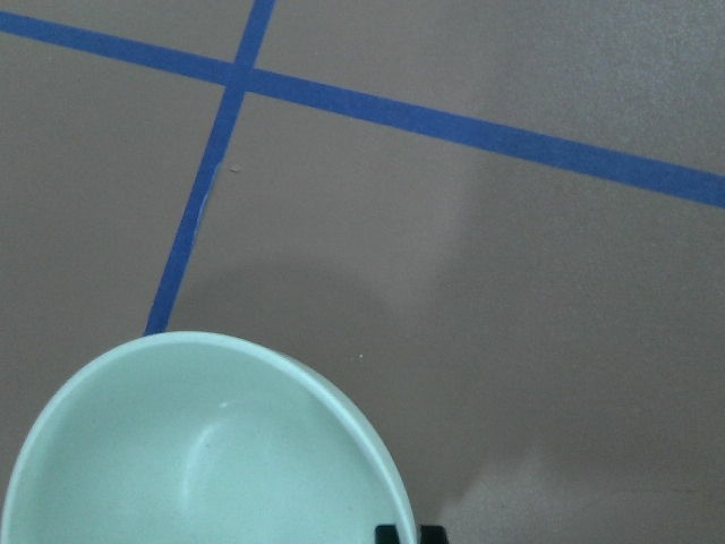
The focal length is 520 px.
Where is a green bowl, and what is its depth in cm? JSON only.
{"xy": [204, 453], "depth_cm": 19.9}
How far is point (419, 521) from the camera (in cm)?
18.5
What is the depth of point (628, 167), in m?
0.175
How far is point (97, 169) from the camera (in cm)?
23.6
